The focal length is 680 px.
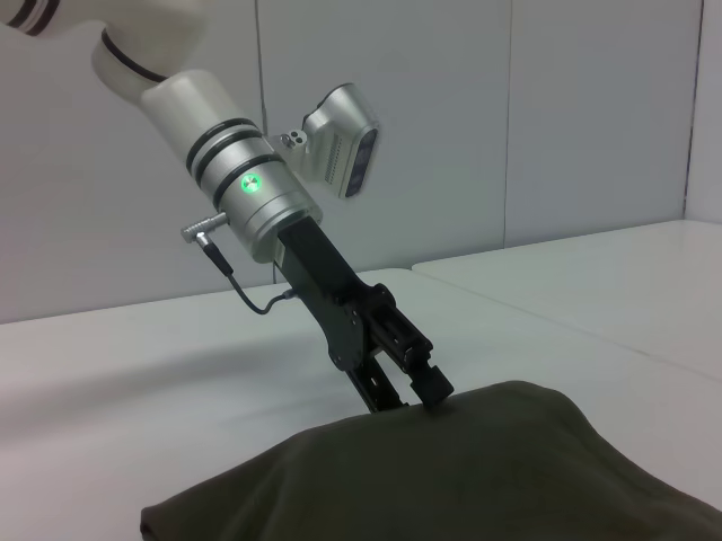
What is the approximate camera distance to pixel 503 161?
3.430 feet

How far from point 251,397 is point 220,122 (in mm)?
221

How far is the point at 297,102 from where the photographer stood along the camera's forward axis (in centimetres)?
86.8

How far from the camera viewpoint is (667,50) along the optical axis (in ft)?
3.736

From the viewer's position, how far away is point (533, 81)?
1036mm

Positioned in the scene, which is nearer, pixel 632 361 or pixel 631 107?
pixel 632 361

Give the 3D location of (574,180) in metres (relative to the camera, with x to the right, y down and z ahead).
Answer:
(0.338, -0.149, 1.122)

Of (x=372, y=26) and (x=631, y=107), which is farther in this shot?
(x=631, y=107)

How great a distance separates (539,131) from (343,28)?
36.4cm

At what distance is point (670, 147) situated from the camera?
119.7 cm

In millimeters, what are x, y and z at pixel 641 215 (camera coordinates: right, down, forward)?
(481, -99, 1211)

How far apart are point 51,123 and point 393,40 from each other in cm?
43.6

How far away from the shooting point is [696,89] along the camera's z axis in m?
1.180

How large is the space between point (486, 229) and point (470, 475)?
0.733 meters

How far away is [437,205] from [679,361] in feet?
1.554

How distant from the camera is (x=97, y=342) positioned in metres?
0.699

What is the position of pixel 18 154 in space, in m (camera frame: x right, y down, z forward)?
(-0.371, -0.125, 0.734)

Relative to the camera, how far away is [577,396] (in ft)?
1.761

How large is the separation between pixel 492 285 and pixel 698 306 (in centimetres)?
23.3

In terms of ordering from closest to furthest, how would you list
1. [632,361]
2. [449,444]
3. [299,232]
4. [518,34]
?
1. [449,444]
2. [299,232]
3. [632,361]
4. [518,34]

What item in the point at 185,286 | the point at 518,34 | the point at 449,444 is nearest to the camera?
the point at 449,444

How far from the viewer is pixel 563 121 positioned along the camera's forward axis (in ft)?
3.544
